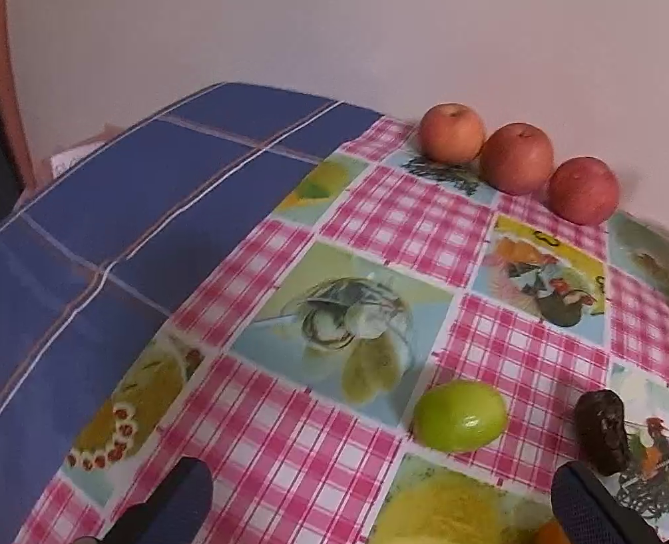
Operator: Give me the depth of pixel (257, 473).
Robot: approx. 0.190 m
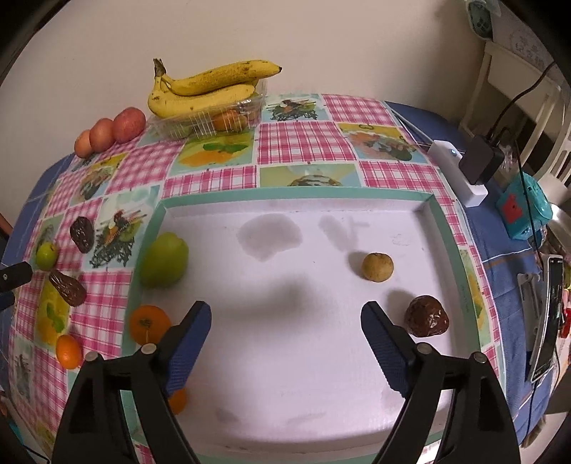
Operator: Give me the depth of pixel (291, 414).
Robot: approx. 0.126 m
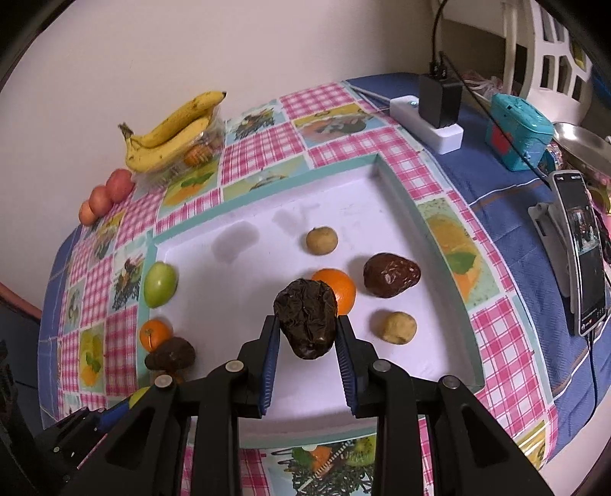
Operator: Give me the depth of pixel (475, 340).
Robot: approx. 0.118 m
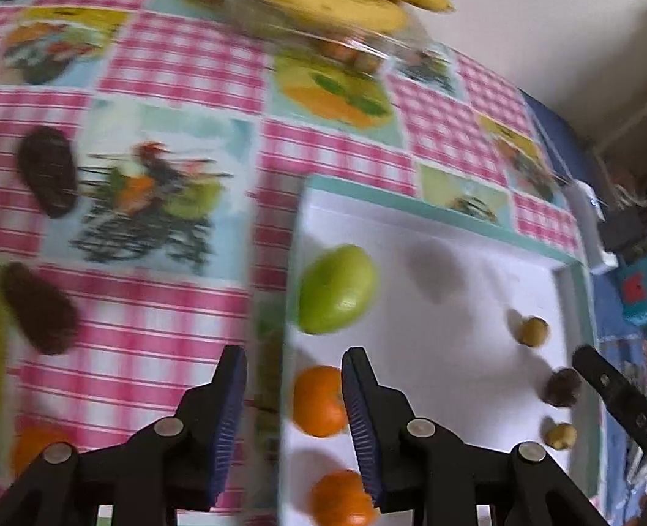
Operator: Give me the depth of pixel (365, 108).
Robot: approx. 0.293 m
